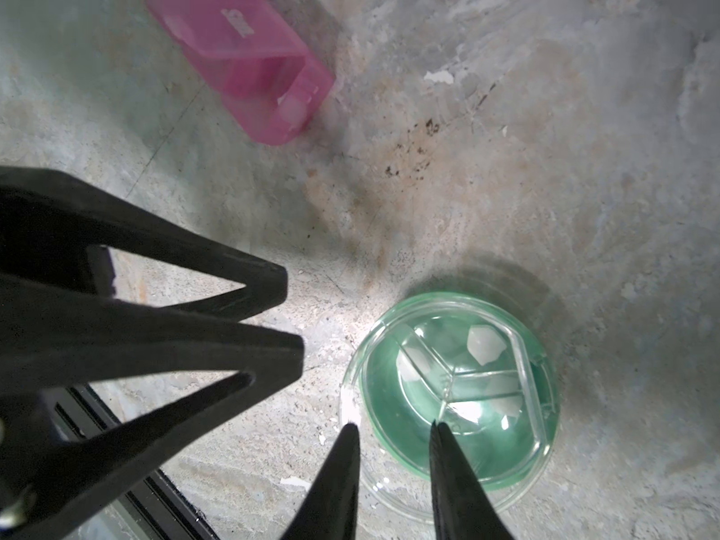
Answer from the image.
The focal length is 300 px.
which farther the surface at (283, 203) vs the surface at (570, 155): The surface at (283, 203).
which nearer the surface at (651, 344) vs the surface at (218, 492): The surface at (651, 344).
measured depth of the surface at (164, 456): 8.3 centimeters.
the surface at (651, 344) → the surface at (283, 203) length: 16.0 centimeters.
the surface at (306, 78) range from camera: 12.8 centimeters.
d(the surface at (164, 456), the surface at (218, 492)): 15.5 centimeters.
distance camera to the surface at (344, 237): 14.2 centimeters.
